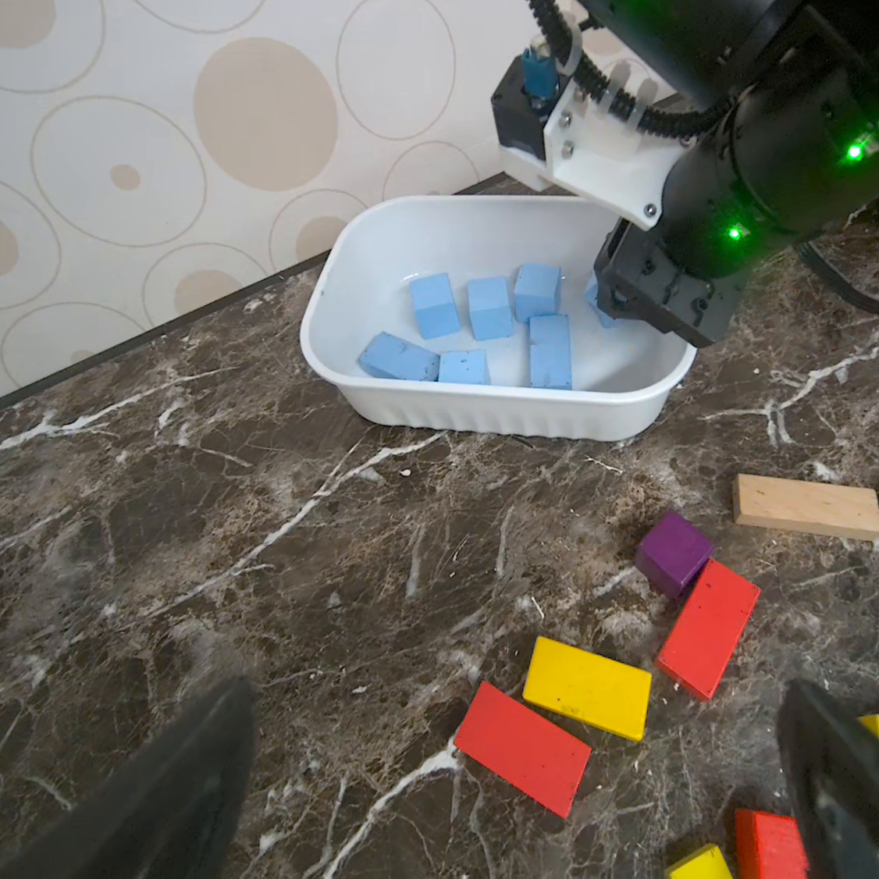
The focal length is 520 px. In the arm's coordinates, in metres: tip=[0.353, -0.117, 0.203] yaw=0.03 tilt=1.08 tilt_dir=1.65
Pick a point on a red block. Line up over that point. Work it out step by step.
Red block: pixel (532, 753)
Where the gripper would land: (556, 762)
Gap right in the image ≈ -0.012 m
Gap up in the image ≈ 0.003 m
Image right, in the arm's axes = (cos(yaw), sin(yaw)) = (cos(0.03), sin(0.03)) = (1.000, 0.030)
Image up, in the arm's axes = (-sin(yaw), cos(yaw)) = (-0.030, 1.000)
Move = gap right · image right + gap up · image up = -0.012 · (1.000, 0.030) + 0.003 · (-0.030, 1.000) = (-0.012, 0.003) m
Goal = tip + move = (0.353, -0.117) + (-0.012, 0.003) = (0.341, -0.114) m
Distance to move = √((-0.012)² + 0.003²) = 0.012 m
Lined up already (within 0.02 m)? 0.012 < 0.02, so yes
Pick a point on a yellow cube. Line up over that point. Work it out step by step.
Yellow cube: pixel (583, 685)
Where the gripper would land: (556, 762)
Gap right in the image ≈ 0.015 m
Gap up in the image ≈ 0.030 m
Image right, in the arm's axes = (cos(yaw), sin(yaw)) = (cos(0.03), sin(0.03)) = (1.000, 0.030)
Image up, in the arm's axes = (-sin(yaw), cos(yaw)) = (-0.030, 1.000)
Move = gap right · image right + gap up · image up = 0.015 · (1.000, 0.030) + 0.030 · (-0.030, 1.000) = (0.014, 0.030) m
Goal = tip + move = (0.353, -0.117) + (0.014, 0.030) = (0.367, -0.087) m
Distance to move = √(0.014² + 0.030²) = 0.033 m
Lined up already (within 0.02 m)? 0.033 ≥ 0.02, so no
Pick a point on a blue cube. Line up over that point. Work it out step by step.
Blue cube: pixel (438, 321)
Where the gripper would land: (556, 762)
Gap right in the image ≈ -0.075 m
Gap up in the image ≈ 0.259 m
Image right, in the arm's axes = (cos(yaw), sin(yaw)) = (cos(0.03), sin(0.03)) = (1.000, 0.030)
Image up, in the arm's axes = (-sin(yaw), cos(yaw)) = (-0.030, 1.000)
Move = gap right · image right + gap up · image up = -0.075 · (1.000, 0.030) + 0.259 · (-0.030, 1.000) = (-0.083, 0.257) m
Goal = tip + move = (0.353, -0.117) + (-0.083, 0.257) = (0.270, 0.140) m
Distance to move = √((-0.083)² + 0.257²) = 0.270 m
Lined up already (within 0.02 m)? 0.270 ≥ 0.02, so no
